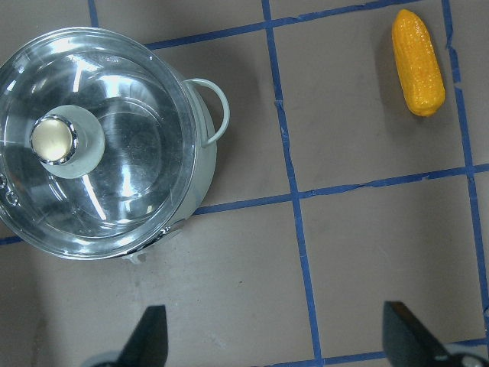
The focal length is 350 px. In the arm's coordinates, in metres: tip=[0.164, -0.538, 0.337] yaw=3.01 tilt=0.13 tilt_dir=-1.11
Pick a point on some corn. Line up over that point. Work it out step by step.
Corn: at (418, 69)
Where the gripper would land: (273, 228)
Offset right in the image ≈ 0.183 m
Offset up in the image ≈ 0.201 m
Image right, in the arm's axes = (cos(yaw), sin(yaw)) = (cos(3.01), sin(3.01)) = (-0.991, 0.131)
Image up, in the arm's axes = (-sin(yaw), cos(yaw)) = (-0.131, -0.991)
Move = offset right × image right + offset up × image up = 0.183 × (-0.991, 0.131) + 0.201 × (-0.131, -0.991) = (-0.208, -0.175) m
New position = tip + move = (0.164, -0.538) + (-0.208, -0.175) = (-0.044, -0.713) m
Length of the move = √((-0.208)² + (-0.175)²) = 0.272 m
Lined up to begin with (within 0.02 m)? 0.272 ≥ 0.02, so no
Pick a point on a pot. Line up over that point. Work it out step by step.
Pot: at (84, 170)
Where the gripper would land: (273, 228)
Offset right in the image ≈ -0.185 m
Offset up in the image ≈ 0.078 m
Image right, in the arm's axes = (cos(yaw), sin(yaw)) = (cos(3.01), sin(3.01)) = (-0.991, 0.131)
Image up, in the arm's axes = (-sin(yaw), cos(yaw)) = (-0.131, -0.991)
Move = offset right × image right + offset up × image up = -0.185 × (-0.991, 0.131) + 0.078 × (-0.131, -0.991) = (0.173, -0.102) m
New position = tip + move = (0.164, -0.538) + (0.173, -0.102) = (0.337, -0.640) m
Length of the move = √(0.173² + (-0.102)²) = 0.201 m
Lined up to begin with (within 0.02 m)? 0.201 ≥ 0.02, so no
